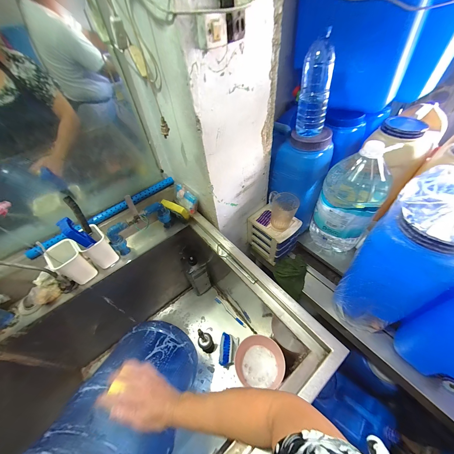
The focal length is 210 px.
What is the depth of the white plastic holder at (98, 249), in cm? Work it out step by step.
Edges: (89, 226), (119, 259)
Physical size ~ 13.3 cm
Size in the image = sqrt((119 - 89)**2 + (259 - 226)**2) = 45 px
Depth = focal length * physical size / size in the image = 210 * 13.3 / 45 = 62.1 cm
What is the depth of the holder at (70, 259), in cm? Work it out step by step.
Edges: (54, 244), (84, 284)
Physical size ~ 14.3 cm
Size in the image = sqrt((84 - 54)**2 + (284 - 244)**2) = 50 px
Depth = focal length * physical size / size in the image = 210 * 14.3 / 50 = 60.1 cm
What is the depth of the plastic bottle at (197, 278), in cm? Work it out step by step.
Edges: (190, 255), (201, 295)
Physical size ~ 17.6 cm
Size in the image = sqrt((201 - 190)**2 + (295 - 255)**2) = 41 px
Depth = focal length * physical size / size in the image = 210 * 17.6 / 41 = 90.1 cm
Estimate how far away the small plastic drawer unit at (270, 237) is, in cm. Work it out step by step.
Edges: (249, 216), (290, 252)
Physical size ~ 22.2 cm
Size in the image = sqrt((290 - 249)**2 + (252 - 216)**2) = 55 px
Depth = focal length * physical size / size in the image = 210 * 22.2 / 55 = 84.8 cm
